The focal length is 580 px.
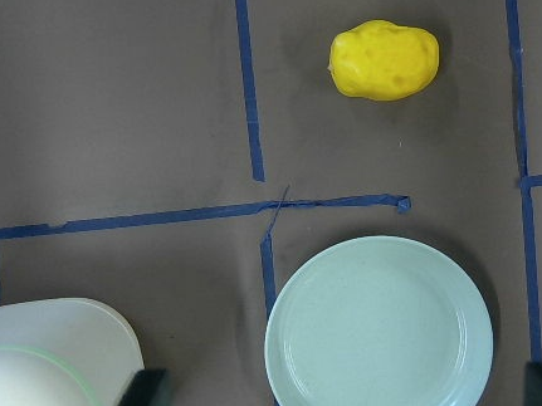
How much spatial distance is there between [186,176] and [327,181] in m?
0.126

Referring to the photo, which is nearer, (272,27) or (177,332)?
(272,27)

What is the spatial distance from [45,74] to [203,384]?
0.310 metres

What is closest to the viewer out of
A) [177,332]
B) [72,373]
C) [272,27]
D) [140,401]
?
[140,401]

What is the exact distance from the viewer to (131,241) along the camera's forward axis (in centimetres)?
53.2

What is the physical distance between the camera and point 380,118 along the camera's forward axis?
0.510 meters

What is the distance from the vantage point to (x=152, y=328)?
1.777 feet

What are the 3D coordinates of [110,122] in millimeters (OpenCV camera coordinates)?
(-142, -71, 518)

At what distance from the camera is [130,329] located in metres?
0.517

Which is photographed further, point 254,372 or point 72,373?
point 254,372

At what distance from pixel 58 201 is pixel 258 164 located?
0.181 meters

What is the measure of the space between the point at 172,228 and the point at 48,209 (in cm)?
11.1

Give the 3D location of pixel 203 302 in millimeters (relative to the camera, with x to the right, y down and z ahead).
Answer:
(-61, 89, 537)

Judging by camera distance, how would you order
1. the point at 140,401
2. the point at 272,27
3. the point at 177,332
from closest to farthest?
the point at 140,401 < the point at 272,27 < the point at 177,332

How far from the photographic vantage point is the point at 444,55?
1.641 ft

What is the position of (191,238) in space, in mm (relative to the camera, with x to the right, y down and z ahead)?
(-71, 31, 529)

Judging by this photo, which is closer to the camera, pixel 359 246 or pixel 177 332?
pixel 359 246

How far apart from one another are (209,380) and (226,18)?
0.326 metres

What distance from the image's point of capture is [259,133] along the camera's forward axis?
0.515m

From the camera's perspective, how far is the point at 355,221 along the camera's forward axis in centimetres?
52.3

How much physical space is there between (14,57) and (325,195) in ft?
0.979

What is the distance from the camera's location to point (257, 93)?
51.0 cm

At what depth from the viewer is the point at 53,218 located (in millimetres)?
531
